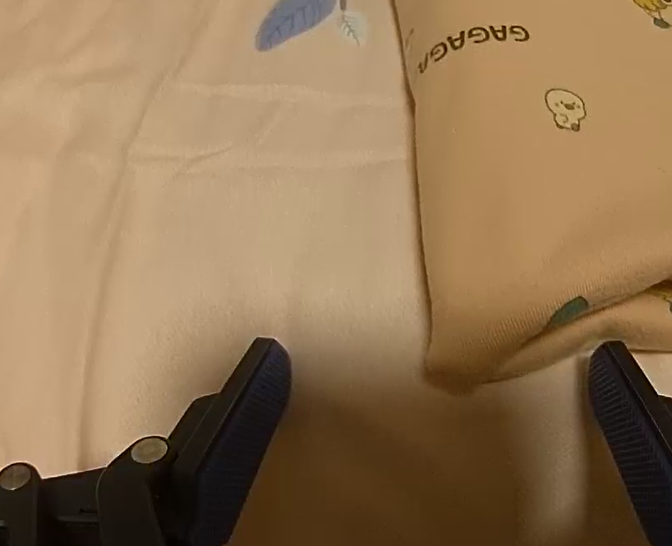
How much distance separates the camera from the point at [456, 71]? Measure in mm. Format: JSON Answer: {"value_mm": 120}
The point at [386, 144] — depth? Measure in mm. Format: JSON Answer: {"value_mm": 139}
Find out if the point at [200, 287] is farther than 60 mm from the camera
Format: JSON Answer: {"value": true}
Measure the straight-line distance from the point at [200, 287] to the point at [608, 545]. Measure in mm. Format: JSON Answer: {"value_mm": 115}
Camera distance of the point at [608, 545]? Measure in mm. Format: JSON Answer: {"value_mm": 93}
What is the depth value of the point at [501, 144]? Measure in mm. Format: JSON Answer: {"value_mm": 108}
Ranking the point at [361, 208] and the point at [554, 149] by distance from the camera, which comes out farther? Format: JSON Answer: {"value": "point at [361, 208]"}
Give the 3D distance separating the point at [501, 144] and the point at [361, 208]. Measure in mm. Format: JSON Answer: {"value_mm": 40}
